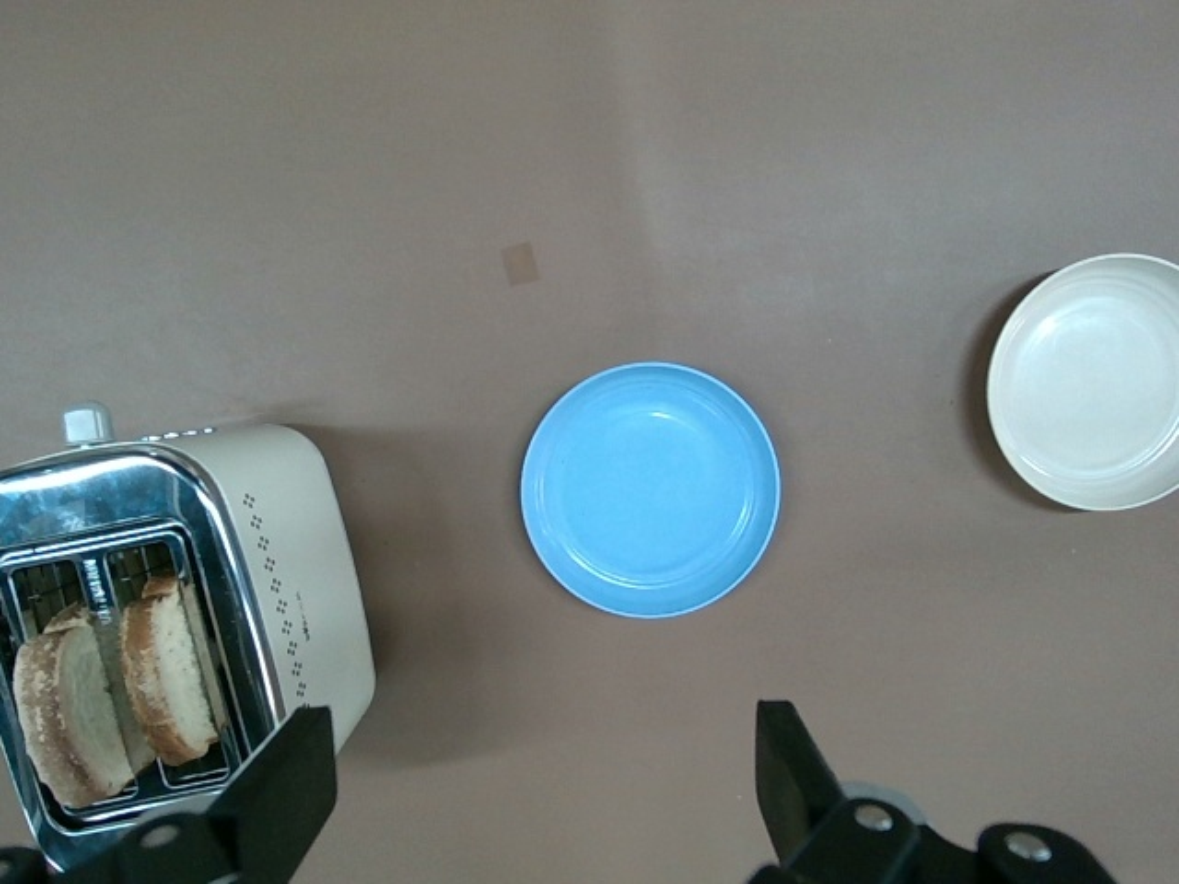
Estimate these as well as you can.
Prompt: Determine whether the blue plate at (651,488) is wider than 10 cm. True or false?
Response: True.

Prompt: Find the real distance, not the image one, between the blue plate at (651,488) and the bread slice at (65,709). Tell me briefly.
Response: 38.7 cm or so.

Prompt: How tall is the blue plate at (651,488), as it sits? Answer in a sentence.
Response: Its top is 1.7 cm up.

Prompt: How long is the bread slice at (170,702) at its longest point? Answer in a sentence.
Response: My estimate is 9.2 cm.

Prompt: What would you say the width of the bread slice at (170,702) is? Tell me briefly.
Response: Looks like 3.6 cm.

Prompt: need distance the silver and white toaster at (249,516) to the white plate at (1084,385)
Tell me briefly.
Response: Approximately 60.5 cm.

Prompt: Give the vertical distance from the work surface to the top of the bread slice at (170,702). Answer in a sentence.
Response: Its top is 22.1 cm up.

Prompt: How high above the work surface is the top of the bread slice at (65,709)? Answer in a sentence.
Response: It reaches 22.6 cm.

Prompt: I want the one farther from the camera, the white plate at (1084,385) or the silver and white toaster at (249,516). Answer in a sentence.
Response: The white plate is more distant.

